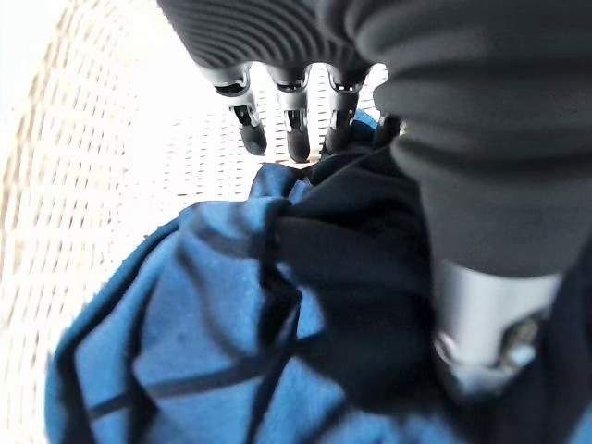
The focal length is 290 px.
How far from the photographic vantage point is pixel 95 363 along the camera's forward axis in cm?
9.2

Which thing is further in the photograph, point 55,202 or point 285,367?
point 55,202

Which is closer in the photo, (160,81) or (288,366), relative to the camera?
(288,366)

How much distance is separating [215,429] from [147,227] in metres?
0.17

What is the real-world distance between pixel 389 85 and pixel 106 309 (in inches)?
4.43

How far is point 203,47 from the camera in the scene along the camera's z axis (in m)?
0.09

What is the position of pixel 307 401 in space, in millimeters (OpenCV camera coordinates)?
(2, 49, 86)

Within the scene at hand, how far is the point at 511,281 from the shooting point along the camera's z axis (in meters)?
0.06

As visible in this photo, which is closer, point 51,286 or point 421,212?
point 421,212

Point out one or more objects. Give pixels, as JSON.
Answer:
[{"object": "cloth", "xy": [185, 314]}]

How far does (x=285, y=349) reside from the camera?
0.305ft

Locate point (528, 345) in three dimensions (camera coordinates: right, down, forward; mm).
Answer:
(59, 28, 75)

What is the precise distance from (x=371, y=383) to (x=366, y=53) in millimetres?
88

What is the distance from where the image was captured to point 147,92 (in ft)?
0.84

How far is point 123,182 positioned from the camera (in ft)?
0.77

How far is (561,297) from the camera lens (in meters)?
0.10

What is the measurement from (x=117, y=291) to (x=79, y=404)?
3.6 centimetres

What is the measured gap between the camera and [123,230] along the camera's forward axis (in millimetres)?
223
